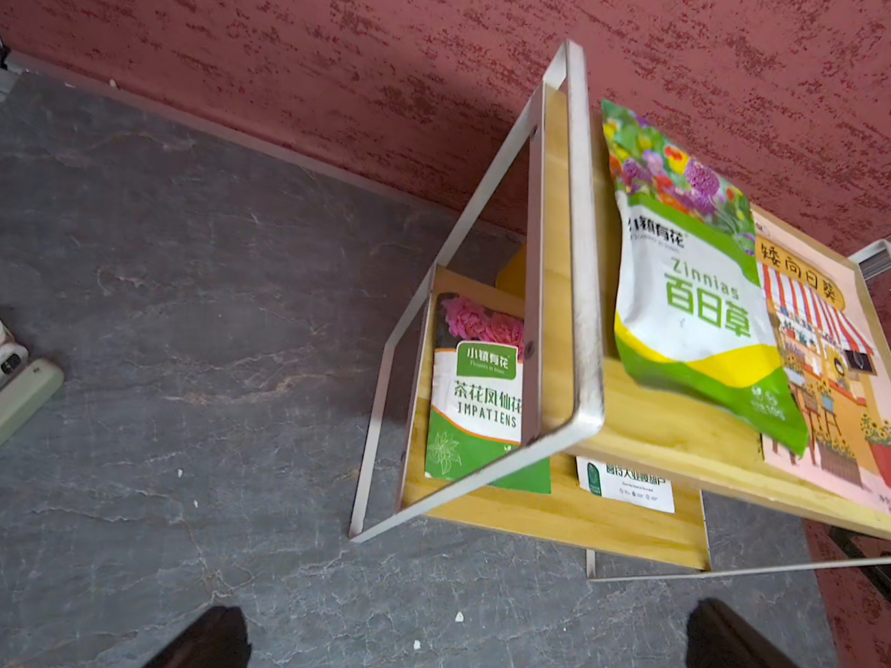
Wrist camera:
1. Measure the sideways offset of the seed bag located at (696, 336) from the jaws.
right 10.9 cm
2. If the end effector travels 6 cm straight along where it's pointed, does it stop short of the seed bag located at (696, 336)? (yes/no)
yes
